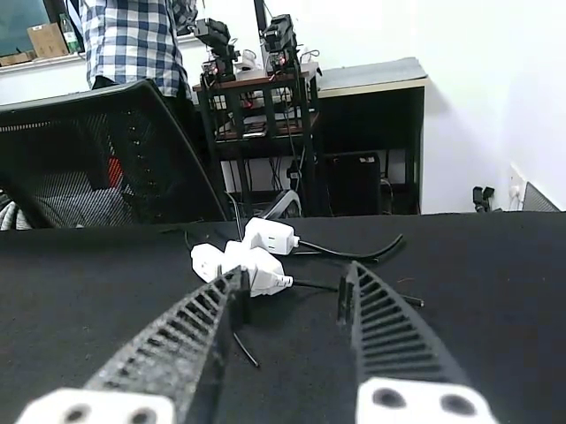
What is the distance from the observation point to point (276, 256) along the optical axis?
41.5 centimetres

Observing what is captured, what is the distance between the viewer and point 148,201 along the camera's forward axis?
0.62 metres

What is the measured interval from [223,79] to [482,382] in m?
1.03

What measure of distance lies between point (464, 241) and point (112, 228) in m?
0.42

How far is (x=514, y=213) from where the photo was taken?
1.410 ft

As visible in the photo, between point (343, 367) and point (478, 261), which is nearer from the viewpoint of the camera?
point (343, 367)

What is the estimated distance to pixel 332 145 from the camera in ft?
4.95

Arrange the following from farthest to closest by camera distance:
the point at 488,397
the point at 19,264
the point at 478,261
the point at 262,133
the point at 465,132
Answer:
1. the point at 465,132
2. the point at 262,133
3. the point at 19,264
4. the point at 478,261
5. the point at 488,397

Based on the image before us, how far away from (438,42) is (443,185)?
501 millimetres

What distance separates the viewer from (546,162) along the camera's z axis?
1049 mm

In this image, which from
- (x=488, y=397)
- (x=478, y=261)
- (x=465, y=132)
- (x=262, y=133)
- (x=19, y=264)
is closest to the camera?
(x=488, y=397)

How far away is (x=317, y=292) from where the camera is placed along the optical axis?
13.89 inches

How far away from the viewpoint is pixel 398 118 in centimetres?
144.3

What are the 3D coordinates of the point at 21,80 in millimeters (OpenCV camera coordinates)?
(-1179, -584, 1847)

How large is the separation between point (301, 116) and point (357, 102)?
0.36 metres

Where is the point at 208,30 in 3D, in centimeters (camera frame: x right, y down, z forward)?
(-17.4, -44.2, 100.3)

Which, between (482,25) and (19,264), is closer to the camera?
(19,264)

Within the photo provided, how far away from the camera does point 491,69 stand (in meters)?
1.30

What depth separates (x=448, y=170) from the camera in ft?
4.85

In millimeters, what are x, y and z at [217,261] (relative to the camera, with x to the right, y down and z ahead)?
(-57, 50, 373)

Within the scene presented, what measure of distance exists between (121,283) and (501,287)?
13.84 inches

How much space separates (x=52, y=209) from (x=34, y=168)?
0.08 meters

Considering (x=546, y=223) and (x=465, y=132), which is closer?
(x=546, y=223)
